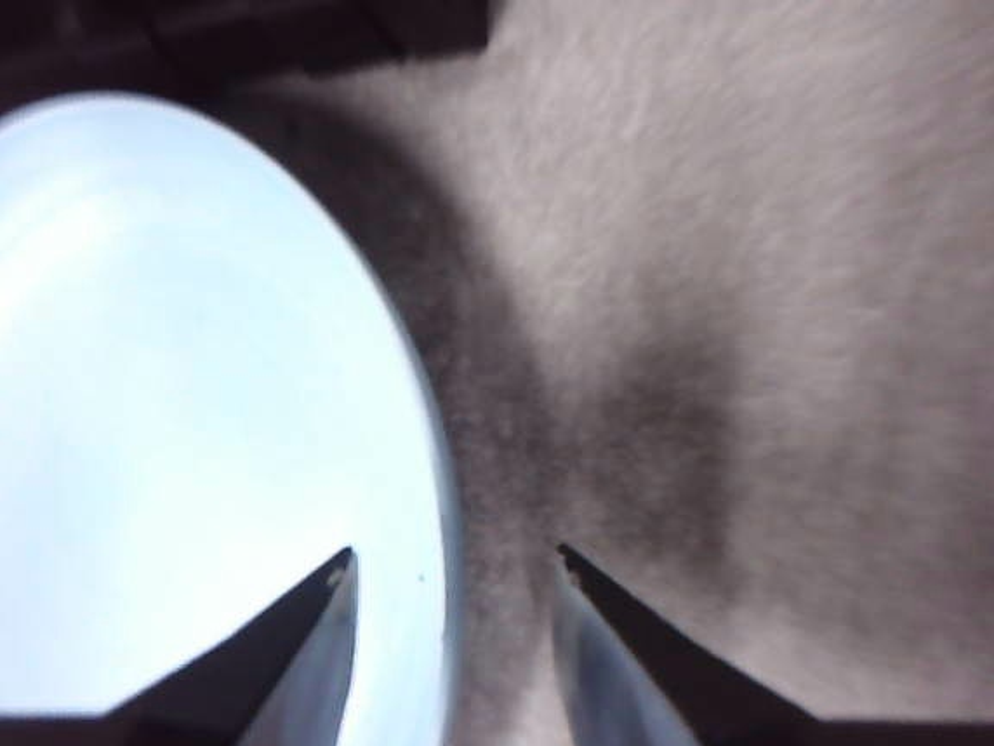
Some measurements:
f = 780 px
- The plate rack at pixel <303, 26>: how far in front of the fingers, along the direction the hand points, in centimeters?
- Roughly 7.4 cm
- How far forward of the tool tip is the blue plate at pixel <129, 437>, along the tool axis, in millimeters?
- Roughly 79 mm
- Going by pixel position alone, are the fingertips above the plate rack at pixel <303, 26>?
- No
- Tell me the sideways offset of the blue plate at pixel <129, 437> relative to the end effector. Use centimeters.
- 8.4 cm to the left
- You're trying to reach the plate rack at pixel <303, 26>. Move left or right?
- Left
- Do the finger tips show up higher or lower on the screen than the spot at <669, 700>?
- Higher
